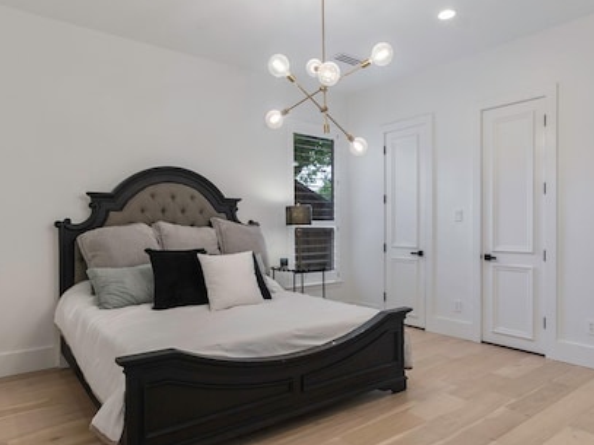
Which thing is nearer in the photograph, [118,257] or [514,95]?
[118,257]

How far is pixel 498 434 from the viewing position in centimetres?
232

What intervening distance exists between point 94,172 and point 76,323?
57.0 inches

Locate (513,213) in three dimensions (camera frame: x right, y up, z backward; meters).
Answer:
(1.98, 0.08, -3.92)

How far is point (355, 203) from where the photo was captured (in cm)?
546

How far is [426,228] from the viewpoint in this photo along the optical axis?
462 centimetres

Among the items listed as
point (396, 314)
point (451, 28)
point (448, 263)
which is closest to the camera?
point (396, 314)

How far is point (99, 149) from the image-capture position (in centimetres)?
363

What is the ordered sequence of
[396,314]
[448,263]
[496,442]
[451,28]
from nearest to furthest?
1. [496,442]
2. [396,314]
3. [451,28]
4. [448,263]

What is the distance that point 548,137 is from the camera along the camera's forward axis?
3684 millimetres

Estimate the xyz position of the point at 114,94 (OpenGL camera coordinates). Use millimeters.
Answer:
(-1630, 1145, -3710)

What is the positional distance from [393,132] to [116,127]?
3032 millimetres

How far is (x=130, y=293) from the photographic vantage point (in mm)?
2920

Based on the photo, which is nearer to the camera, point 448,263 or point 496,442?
point 496,442

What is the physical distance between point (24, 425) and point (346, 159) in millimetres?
4349

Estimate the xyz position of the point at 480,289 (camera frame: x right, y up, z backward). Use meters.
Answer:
(1.78, -0.65, -4.14)

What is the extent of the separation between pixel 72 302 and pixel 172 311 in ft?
2.74

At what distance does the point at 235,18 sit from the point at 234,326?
8.02 feet

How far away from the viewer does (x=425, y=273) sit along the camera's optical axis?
15.2 ft

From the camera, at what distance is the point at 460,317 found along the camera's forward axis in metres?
4.32

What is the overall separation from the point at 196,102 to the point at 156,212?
1.20m

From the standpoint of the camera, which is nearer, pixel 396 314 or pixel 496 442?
pixel 496 442

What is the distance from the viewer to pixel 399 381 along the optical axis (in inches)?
114
